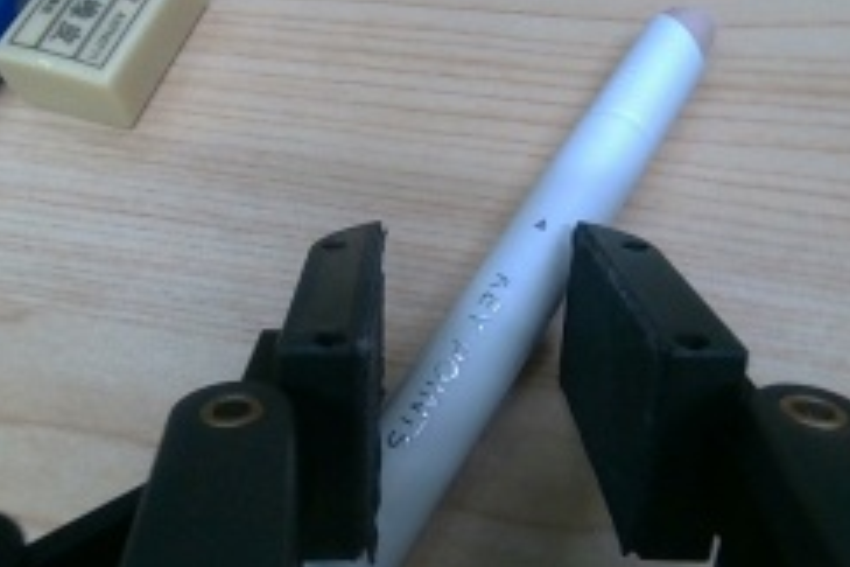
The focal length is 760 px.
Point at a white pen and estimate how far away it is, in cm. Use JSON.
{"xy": [536, 313], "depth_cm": 10.7}
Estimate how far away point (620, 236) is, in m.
0.09
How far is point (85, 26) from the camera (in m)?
0.12
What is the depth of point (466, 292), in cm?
10.8
